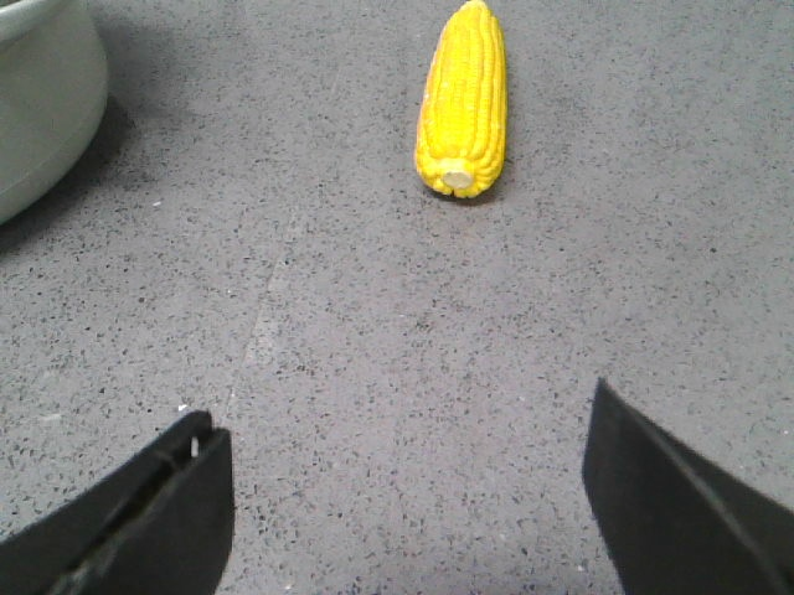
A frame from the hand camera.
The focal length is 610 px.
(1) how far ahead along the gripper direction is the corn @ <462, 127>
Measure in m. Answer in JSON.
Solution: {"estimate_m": 0.251}
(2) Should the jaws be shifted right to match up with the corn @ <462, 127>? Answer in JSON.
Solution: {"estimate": true}
